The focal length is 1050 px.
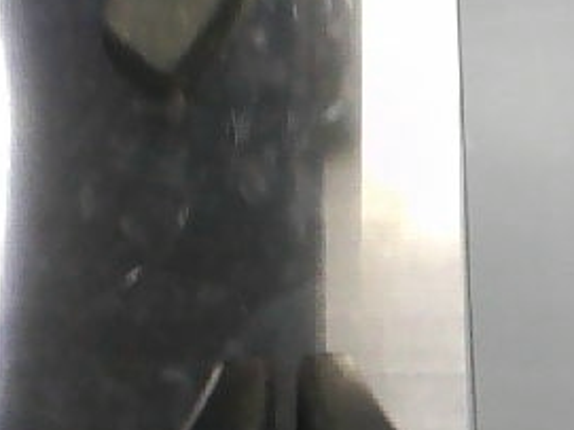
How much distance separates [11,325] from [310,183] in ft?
0.261

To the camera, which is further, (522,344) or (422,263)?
(522,344)

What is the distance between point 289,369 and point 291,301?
16mm

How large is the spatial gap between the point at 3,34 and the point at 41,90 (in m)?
0.019

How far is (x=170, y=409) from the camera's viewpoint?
0.808 ft

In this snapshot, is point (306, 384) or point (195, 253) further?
point (195, 253)

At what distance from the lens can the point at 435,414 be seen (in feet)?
0.796

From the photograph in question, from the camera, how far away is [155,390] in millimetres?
248

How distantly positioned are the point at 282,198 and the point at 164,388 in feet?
0.176

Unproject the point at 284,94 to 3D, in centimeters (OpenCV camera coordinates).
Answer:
(-0.1, -3.0, 26.2)

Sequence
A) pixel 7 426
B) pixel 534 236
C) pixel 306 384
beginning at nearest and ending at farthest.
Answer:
pixel 306 384 → pixel 7 426 → pixel 534 236

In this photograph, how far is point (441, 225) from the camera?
0.827ft

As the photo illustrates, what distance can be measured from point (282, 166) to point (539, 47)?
83.4cm

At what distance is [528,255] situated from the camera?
3.299 ft

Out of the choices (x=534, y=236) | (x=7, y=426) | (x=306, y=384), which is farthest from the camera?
(x=534, y=236)

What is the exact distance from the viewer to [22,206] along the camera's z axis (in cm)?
25.8

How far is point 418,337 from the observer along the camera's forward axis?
0.809 feet

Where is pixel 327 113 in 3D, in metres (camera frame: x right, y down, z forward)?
(0.010, -0.025, 0.260)

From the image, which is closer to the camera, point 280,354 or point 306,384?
point 306,384

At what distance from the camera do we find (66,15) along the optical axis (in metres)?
0.270

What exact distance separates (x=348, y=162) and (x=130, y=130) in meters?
0.055

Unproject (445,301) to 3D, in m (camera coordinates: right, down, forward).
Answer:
(0.038, 0.021, 0.248)

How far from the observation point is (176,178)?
0.259 metres
